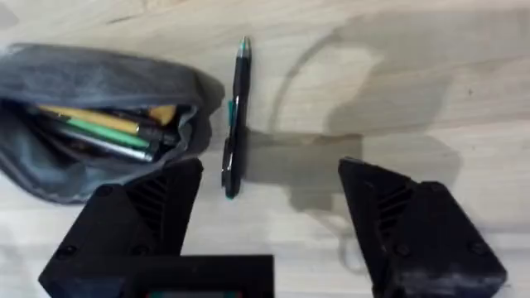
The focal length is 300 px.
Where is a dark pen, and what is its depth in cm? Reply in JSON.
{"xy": [234, 116], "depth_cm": 26.5}
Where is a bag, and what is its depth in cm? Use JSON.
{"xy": [91, 83], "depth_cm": 21.4}
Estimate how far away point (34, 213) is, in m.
0.37
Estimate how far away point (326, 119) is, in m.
0.25
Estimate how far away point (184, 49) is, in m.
0.27
